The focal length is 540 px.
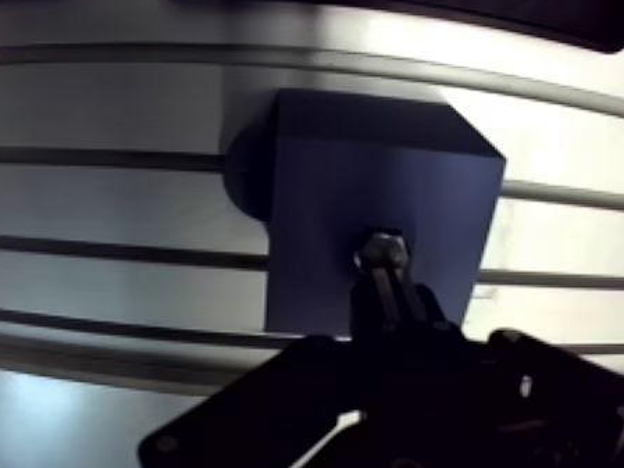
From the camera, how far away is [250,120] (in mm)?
224

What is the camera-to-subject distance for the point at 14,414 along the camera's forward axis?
29.5 cm

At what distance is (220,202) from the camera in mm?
242

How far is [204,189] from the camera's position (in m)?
0.24

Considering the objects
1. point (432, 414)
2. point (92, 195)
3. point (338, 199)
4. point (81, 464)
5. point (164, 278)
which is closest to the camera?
point (432, 414)

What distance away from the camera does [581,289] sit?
274 millimetres

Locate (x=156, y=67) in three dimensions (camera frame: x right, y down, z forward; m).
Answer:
(-0.065, -0.071, 0.211)

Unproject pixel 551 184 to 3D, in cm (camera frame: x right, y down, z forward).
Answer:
(11.7, -2.4, 24.1)

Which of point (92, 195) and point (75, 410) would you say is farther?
point (75, 410)

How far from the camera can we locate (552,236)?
25.5 cm

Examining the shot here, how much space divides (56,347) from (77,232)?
3.31 inches

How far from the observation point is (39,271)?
0.26m

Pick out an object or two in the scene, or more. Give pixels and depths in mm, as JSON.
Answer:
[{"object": "blue block", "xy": [375, 209], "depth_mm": 168}]

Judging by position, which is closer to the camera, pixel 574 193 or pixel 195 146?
pixel 195 146

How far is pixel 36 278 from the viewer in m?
0.26

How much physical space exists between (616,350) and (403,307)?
23.8cm

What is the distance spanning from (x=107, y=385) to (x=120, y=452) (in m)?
0.06

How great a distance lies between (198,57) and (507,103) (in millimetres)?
137
